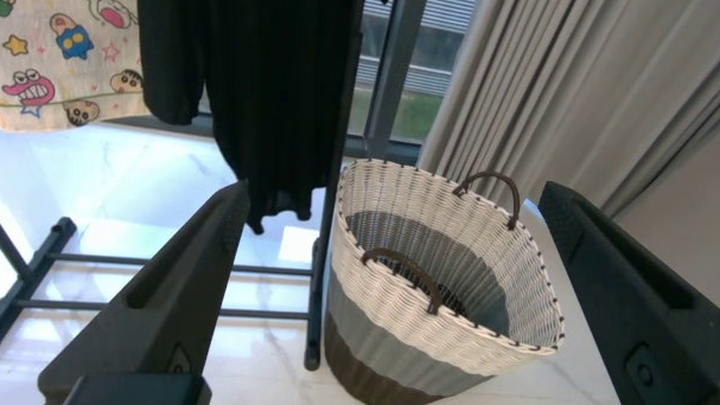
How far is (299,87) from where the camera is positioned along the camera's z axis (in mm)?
613

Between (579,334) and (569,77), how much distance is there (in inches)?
30.91

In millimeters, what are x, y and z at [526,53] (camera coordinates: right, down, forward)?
(477, -427, 1087)

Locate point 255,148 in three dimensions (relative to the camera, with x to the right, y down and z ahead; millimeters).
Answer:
(-173, -89, 637)

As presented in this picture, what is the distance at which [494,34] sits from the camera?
1062 millimetres

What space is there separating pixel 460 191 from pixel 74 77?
71.6cm

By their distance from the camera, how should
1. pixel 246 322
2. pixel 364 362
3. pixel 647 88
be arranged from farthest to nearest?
pixel 647 88, pixel 246 322, pixel 364 362

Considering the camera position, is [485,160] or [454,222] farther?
[485,160]

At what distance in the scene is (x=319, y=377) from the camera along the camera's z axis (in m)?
0.916

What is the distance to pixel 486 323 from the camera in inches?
34.64

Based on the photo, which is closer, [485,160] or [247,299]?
[247,299]

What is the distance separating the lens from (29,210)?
3.583 ft

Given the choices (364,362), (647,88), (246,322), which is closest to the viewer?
(364,362)

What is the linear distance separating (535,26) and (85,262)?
1.376 metres

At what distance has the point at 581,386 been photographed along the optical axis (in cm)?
101.9

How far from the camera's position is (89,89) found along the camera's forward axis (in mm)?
572

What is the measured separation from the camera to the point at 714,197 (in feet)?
3.877

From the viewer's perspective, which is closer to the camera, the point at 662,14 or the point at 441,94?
the point at 662,14

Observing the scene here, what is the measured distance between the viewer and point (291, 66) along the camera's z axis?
59.1 centimetres

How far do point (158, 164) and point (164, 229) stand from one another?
30.0 centimetres

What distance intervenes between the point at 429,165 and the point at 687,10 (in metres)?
0.875

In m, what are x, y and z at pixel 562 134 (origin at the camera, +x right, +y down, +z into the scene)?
(0.712, -0.239, 1.328)

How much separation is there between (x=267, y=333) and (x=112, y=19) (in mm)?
748
